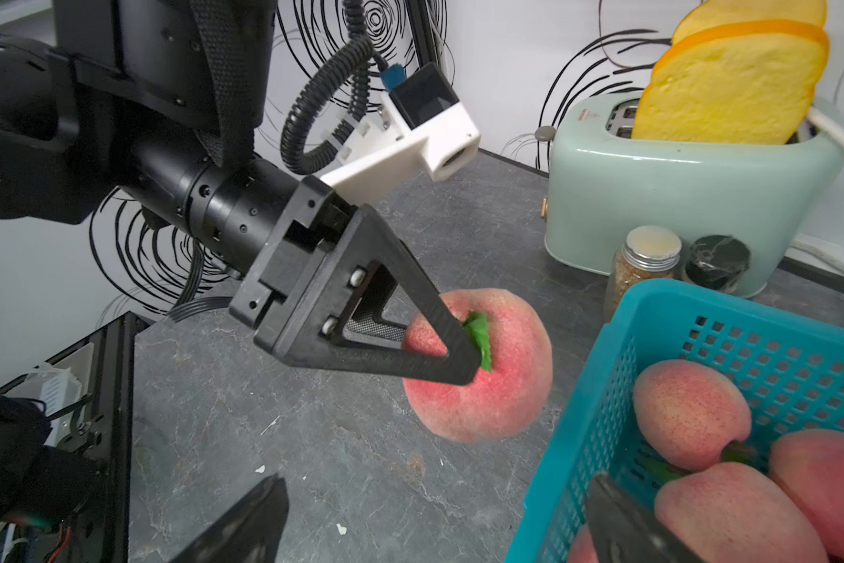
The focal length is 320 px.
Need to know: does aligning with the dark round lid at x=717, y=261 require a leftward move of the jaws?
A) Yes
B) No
B
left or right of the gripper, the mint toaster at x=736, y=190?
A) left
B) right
B
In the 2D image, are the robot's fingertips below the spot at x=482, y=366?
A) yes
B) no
A
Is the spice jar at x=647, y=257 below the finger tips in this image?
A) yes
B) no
B
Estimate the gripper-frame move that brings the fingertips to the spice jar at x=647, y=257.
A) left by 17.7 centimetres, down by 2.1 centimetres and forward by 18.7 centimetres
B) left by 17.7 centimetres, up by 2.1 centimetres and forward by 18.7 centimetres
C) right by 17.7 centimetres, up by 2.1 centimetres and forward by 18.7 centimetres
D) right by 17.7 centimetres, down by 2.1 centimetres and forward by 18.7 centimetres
D
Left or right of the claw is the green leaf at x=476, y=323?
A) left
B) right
B
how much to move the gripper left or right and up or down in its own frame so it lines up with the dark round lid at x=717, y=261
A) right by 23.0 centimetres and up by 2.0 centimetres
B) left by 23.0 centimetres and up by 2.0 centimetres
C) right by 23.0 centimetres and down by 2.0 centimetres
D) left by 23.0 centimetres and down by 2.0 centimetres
C
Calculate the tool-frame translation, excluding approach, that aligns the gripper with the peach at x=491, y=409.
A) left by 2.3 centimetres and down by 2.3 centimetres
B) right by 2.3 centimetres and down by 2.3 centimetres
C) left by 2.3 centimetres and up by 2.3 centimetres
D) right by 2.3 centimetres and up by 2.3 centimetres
B
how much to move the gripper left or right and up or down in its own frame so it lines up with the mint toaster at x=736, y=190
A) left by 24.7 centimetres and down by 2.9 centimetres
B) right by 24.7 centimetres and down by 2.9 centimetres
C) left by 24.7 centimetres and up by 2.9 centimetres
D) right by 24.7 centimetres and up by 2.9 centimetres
D
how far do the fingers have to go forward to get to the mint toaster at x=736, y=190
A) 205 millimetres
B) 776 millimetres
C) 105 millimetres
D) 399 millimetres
A
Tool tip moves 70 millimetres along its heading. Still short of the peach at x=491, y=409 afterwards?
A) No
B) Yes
A
